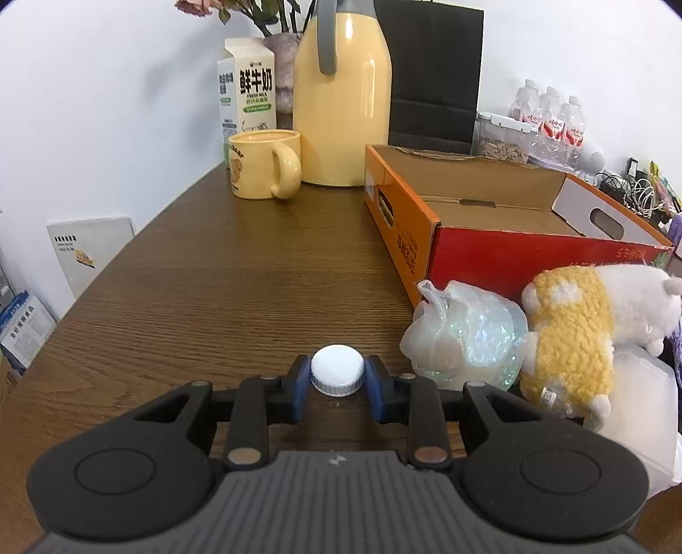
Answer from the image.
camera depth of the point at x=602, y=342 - 11.8 cm
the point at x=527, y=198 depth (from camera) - 40.1 cm
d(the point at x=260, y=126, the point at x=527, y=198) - 42.8 cm
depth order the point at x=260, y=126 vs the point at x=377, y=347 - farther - the point at x=260, y=126
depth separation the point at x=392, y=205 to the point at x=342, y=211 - 10.4 cm
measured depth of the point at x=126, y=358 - 17.1 cm
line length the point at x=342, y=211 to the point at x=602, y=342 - 29.5 cm
